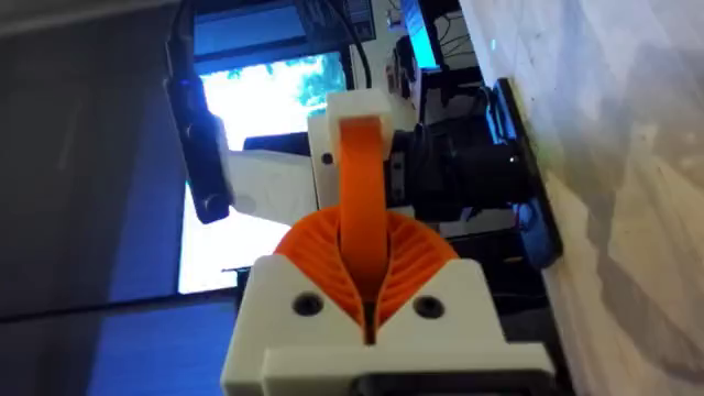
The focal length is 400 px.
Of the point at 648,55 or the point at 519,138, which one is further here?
the point at 519,138

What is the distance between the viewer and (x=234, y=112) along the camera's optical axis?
366.3 cm

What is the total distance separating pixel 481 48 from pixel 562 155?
0.253 meters

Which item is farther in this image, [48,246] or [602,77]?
[48,246]

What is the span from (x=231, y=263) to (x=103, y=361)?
109.3 centimetres

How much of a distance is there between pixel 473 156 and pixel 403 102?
200.1cm

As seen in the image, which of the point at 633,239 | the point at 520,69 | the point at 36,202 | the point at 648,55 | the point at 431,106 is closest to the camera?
the point at 648,55

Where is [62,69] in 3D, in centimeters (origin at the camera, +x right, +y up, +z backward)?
(-265.7, 110.7, -362.1)

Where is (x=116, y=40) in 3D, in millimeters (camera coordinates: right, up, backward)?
(-2200, 1394, -3671)

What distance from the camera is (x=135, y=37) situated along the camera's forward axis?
366.5 centimetres

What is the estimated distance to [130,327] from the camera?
290.0 centimetres

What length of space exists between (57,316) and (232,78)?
236.6cm

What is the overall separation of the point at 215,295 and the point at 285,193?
9.477 ft

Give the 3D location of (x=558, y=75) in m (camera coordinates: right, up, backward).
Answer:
(0.159, 0.093, -0.318)

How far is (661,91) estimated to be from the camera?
206 millimetres

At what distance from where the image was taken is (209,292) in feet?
9.608

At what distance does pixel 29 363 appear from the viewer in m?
2.896

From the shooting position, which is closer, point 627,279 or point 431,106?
point 627,279

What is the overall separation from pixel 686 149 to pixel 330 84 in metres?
3.554

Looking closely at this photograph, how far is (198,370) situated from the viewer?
2761mm

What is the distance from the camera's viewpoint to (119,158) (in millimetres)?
3350

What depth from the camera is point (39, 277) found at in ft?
10.171

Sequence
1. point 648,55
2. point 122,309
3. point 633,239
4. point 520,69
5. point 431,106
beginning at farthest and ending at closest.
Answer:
1. point 122,309
2. point 431,106
3. point 520,69
4. point 633,239
5. point 648,55
